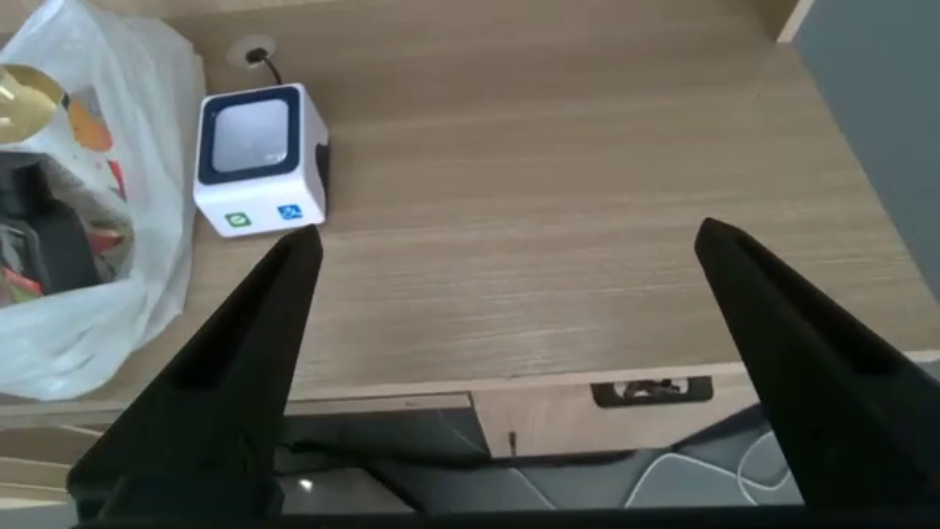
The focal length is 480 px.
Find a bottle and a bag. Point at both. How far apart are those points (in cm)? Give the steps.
Bottle: pixel (47, 257), depth ≈ 34.2 cm
Bag: pixel (112, 56), depth ≈ 40.4 cm
Offset across the image ≈ 17.1 cm
Depth offset = 40.4 - 34.2 = 6.2 cm
Distance = √(offset across the image² + depth offset²) = √(17.1² + 6.2²) = 18.2 cm
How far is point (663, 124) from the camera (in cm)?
45.6
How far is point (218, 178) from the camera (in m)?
0.386
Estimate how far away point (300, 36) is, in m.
0.541
